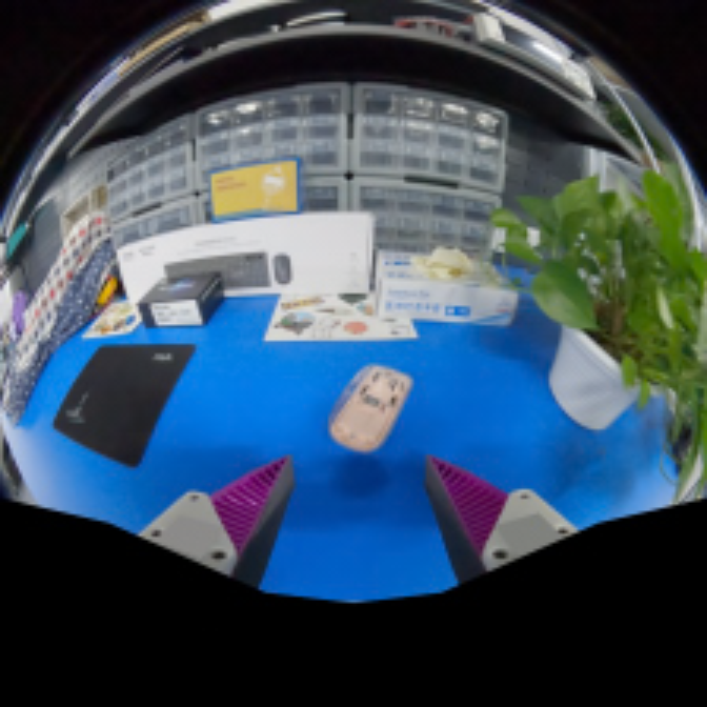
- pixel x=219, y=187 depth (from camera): 340 millimeters
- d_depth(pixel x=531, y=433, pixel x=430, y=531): 67 millimeters
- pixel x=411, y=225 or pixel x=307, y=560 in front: pixel x=307, y=560
